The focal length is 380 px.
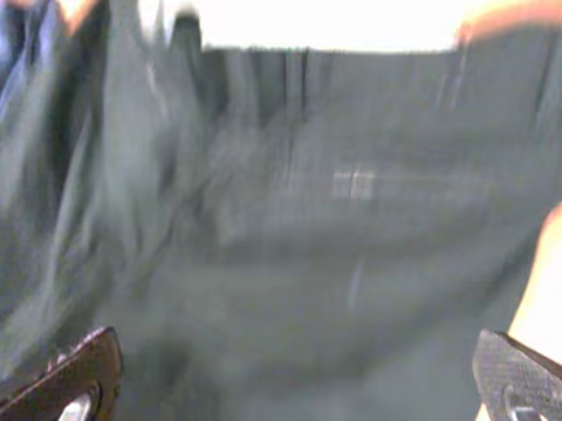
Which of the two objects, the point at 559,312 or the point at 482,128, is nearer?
the point at 559,312

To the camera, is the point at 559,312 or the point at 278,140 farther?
the point at 278,140

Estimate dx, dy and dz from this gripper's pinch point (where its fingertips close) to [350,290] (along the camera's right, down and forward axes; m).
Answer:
(0.036, 0.014, 0.133)

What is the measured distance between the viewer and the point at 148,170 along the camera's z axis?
33.1 centimetres

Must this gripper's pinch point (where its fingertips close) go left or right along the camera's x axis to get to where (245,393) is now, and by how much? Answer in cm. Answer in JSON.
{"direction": "left", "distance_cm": 2.9}

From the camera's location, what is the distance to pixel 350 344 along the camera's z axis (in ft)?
0.73

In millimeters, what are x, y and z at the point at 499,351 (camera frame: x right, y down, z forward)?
(50, 32, 83)

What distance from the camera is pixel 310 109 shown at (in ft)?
0.88

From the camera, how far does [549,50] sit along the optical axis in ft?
0.66

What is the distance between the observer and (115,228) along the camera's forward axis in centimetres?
33.5

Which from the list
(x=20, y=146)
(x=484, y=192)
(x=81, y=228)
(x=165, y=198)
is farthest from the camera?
(x=20, y=146)

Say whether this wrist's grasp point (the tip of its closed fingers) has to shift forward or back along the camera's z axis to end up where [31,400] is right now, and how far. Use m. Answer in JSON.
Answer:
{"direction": "back", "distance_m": 0.029}

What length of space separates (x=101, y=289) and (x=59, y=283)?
2.00 inches

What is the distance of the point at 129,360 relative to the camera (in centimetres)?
29.8

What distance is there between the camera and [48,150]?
1.268 ft

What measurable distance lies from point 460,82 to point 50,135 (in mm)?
376

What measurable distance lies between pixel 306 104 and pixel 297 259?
11.0 centimetres

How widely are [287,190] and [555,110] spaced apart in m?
0.17

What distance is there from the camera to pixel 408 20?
246 millimetres

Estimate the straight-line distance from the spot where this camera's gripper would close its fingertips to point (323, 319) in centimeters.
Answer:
14.3

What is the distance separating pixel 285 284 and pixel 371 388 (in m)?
0.08

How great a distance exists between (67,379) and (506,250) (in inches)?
7.86

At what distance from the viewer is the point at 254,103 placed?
11.51 inches

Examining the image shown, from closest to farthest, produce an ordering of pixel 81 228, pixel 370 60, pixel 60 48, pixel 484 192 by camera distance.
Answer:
pixel 484 192
pixel 370 60
pixel 81 228
pixel 60 48

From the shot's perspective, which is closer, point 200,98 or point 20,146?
point 200,98

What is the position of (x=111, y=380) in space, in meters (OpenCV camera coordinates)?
(-0.039, 0.040, 0.091)

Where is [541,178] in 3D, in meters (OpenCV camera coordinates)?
(0.139, -0.017, 0.192)
